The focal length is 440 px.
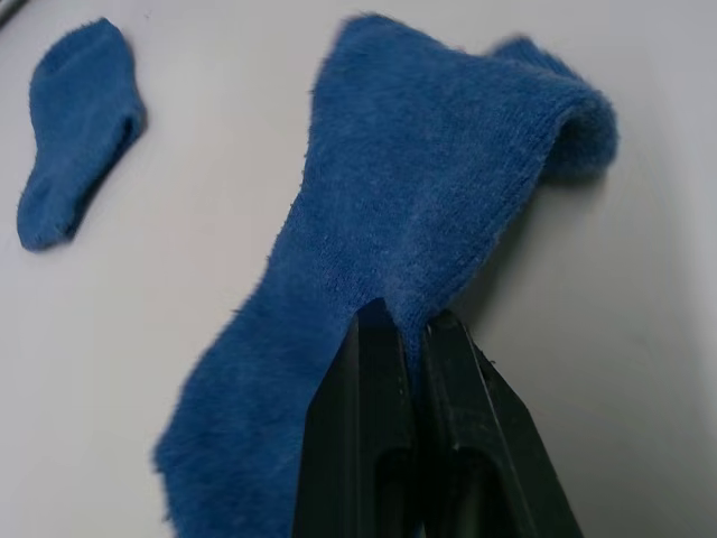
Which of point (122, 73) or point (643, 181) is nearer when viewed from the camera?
point (643, 181)

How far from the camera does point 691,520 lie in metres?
0.072

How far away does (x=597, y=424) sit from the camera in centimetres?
8.3

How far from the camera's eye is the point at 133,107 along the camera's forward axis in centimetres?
23.6

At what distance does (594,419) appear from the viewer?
8.4 cm

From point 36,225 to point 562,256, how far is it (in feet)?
0.799

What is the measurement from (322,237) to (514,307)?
0.051m

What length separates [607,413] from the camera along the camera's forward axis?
83mm

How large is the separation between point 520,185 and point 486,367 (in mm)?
33

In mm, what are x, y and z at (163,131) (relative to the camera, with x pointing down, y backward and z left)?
(-67, -218, 96)

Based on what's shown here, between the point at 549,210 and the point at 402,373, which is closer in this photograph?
the point at 402,373

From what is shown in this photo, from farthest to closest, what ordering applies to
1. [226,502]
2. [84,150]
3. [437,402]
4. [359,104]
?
[84,150]
[359,104]
[226,502]
[437,402]

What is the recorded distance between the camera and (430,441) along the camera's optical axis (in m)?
0.063

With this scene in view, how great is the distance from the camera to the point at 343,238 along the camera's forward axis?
4.39 inches

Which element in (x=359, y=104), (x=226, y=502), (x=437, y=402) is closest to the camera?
(x=437, y=402)

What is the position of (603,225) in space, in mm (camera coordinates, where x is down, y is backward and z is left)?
(-9, -98, -55)

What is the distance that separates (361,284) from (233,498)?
5.2 cm

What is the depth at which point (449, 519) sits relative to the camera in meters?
0.060

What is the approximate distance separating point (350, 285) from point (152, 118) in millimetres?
182

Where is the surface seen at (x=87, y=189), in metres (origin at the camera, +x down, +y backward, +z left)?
(-0.039, -0.222, 0.136)

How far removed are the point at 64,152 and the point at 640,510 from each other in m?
0.290

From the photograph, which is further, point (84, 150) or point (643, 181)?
point (84, 150)

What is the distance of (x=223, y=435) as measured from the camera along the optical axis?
0.325 feet
